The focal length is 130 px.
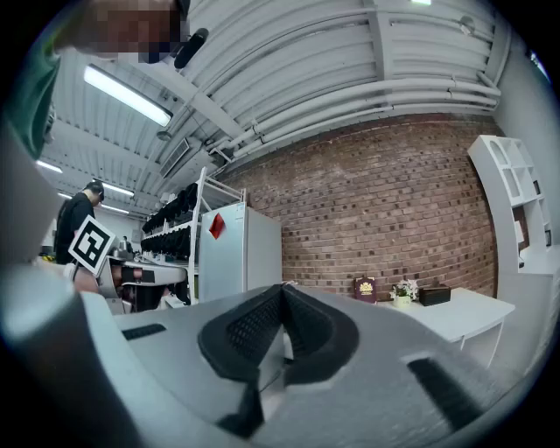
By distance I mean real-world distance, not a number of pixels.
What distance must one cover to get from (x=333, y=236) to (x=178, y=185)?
123.87 inches

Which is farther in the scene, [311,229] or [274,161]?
[274,161]

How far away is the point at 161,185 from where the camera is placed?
233.9 cm

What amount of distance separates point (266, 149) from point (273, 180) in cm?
58.6

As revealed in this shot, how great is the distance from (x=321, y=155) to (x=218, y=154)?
5.049 ft

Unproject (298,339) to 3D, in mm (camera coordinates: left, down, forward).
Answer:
(-11, 86, 75)

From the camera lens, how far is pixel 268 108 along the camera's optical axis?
4.663 ft

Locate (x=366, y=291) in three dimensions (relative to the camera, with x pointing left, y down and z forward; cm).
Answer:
(-61.8, 54.2, 81.3)

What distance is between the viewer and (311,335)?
0.210 ft

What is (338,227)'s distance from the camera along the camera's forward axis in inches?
43.82

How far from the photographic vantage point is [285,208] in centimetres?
140.7

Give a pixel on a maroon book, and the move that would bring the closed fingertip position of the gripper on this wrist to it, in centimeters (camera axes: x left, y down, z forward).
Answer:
[366, 290], offset (-62.7, 47.9, 71.3)

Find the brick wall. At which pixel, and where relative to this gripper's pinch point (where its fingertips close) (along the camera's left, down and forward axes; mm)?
(394, 211), offset (-929, -114, 800)

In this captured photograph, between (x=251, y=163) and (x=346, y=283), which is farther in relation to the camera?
(x=251, y=163)

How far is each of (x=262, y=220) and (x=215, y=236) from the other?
365 millimetres

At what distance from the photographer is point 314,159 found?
137.4 cm

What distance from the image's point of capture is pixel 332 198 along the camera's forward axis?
1.190 m

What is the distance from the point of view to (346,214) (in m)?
1.098

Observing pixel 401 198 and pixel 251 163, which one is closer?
pixel 401 198
